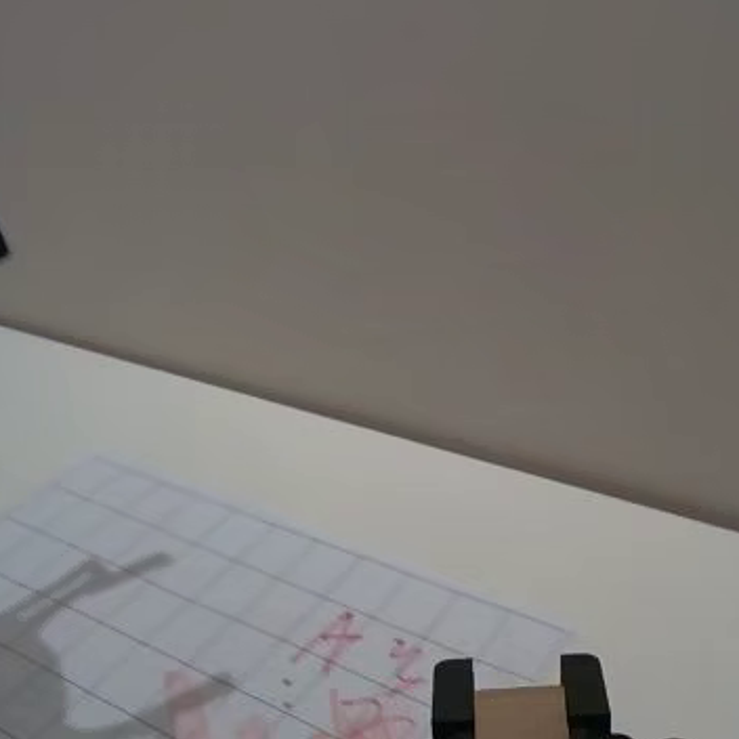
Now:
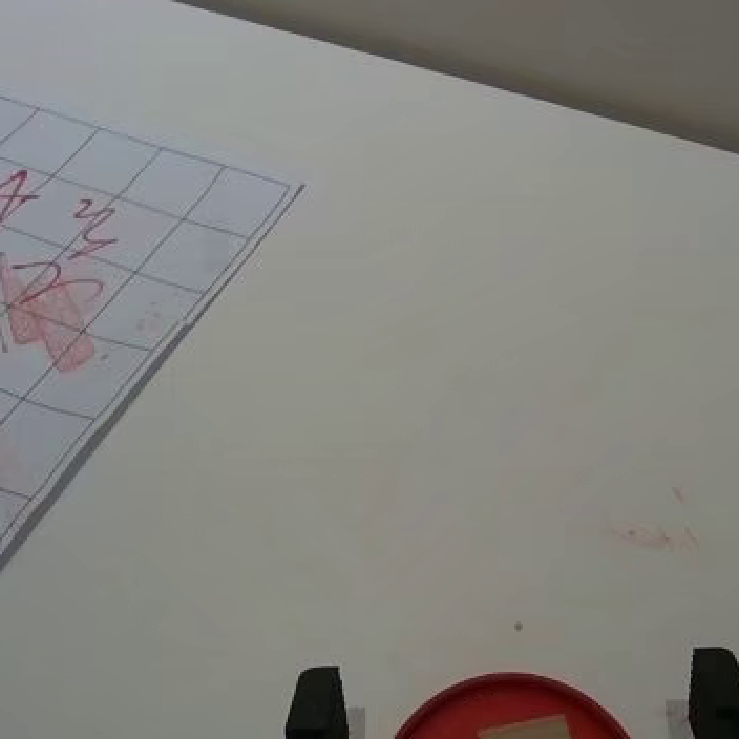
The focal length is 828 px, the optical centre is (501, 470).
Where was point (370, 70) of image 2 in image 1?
[621, 519]
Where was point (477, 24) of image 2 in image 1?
[713, 483]
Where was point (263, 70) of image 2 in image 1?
[534, 520]
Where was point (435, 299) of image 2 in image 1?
out of view
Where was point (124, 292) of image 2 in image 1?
hidden
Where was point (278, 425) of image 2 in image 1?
out of view
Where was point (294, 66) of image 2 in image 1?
[559, 516]
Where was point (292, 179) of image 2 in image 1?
[566, 624]
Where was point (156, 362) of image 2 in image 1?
out of view
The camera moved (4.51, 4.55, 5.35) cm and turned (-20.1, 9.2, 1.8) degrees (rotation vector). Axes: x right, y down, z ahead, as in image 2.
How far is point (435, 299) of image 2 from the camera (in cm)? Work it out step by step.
Match in image 1: out of view, so can't triangulate
Estimated depth: about 27.1 cm
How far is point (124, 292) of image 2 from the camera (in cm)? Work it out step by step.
Match in image 1: hidden, so can't triangulate
Estimated depth: about 26.0 cm
